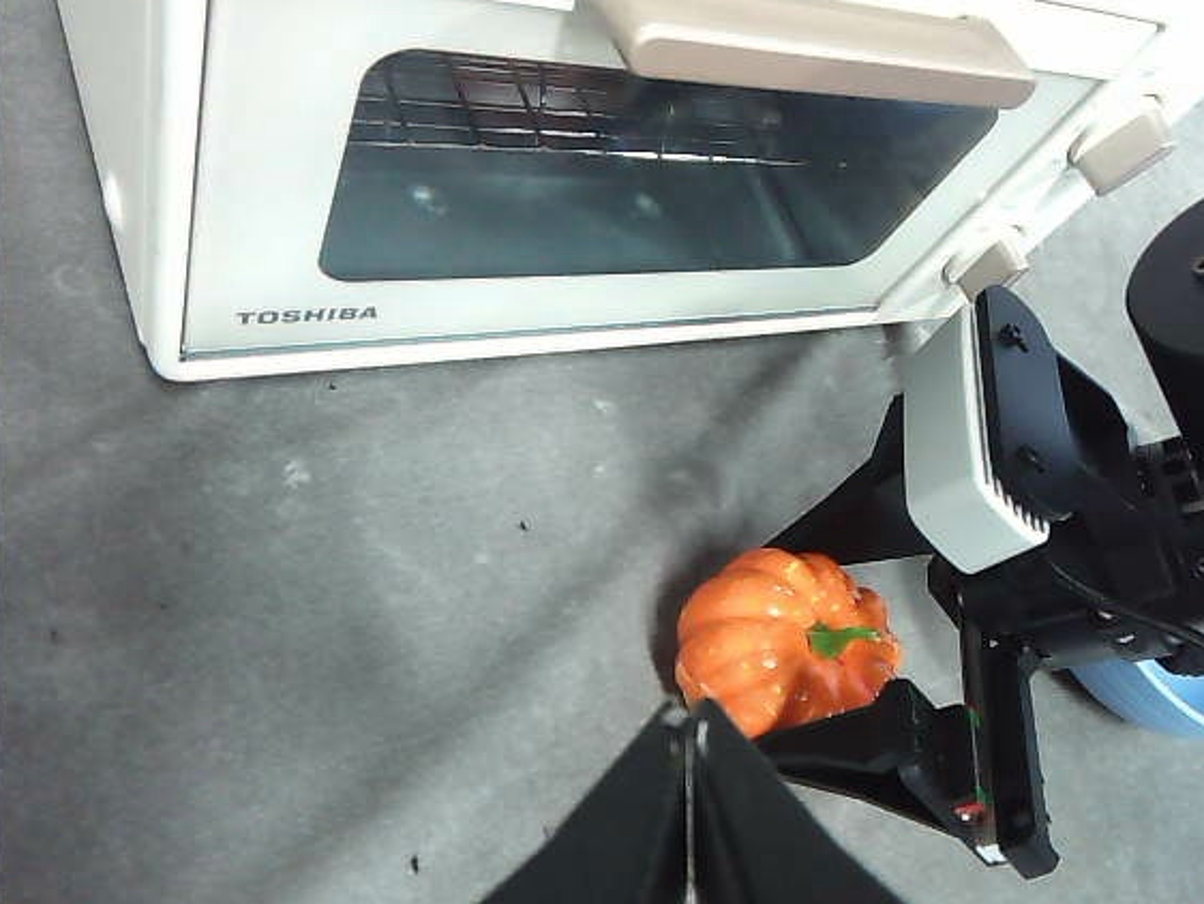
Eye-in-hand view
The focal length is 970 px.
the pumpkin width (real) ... 8cm
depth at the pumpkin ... 33cm
